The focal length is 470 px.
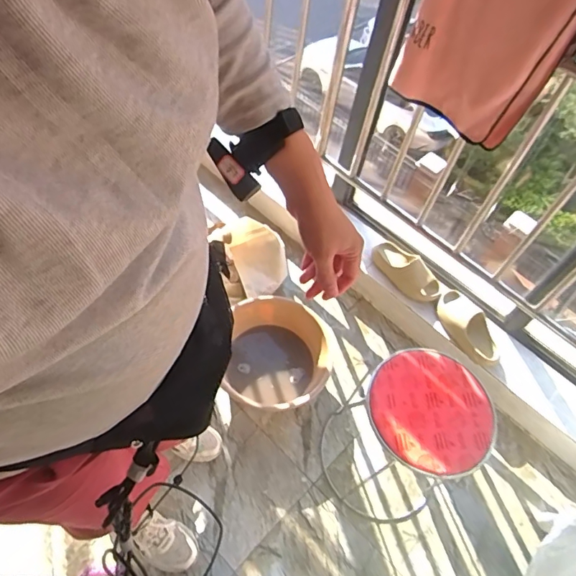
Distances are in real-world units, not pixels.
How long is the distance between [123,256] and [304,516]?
1.210 metres

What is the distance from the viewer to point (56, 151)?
8.01 inches

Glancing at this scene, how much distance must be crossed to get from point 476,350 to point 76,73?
1.427 metres

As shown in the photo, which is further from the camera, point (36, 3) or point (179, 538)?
point (179, 538)

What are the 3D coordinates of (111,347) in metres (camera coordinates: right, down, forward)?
(-0.117, 0.039, 0.313)

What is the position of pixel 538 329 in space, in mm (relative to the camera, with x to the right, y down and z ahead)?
(786, 130, 1485)

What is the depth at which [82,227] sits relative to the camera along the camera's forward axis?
0.200 m

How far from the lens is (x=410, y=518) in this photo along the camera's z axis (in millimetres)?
1268

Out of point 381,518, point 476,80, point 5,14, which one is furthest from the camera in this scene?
point 381,518

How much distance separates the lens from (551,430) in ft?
4.477

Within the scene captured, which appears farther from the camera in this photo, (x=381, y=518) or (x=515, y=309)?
(x=515, y=309)

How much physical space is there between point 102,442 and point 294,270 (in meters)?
1.335

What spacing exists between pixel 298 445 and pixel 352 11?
3.907 ft

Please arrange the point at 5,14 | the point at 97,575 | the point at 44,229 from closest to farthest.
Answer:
the point at 5,14 < the point at 44,229 < the point at 97,575

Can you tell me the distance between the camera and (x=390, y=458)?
1.352 metres

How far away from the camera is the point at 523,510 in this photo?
1.278 metres

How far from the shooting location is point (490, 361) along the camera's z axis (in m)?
1.404

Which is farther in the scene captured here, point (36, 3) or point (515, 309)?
point (515, 309)

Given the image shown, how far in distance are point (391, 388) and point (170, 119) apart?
0.916m

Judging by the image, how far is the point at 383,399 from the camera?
102.8 centimetres

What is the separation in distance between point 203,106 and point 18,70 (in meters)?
0.090

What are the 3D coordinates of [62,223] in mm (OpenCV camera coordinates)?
(-91, -26, 190)

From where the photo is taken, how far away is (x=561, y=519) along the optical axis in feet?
4.182
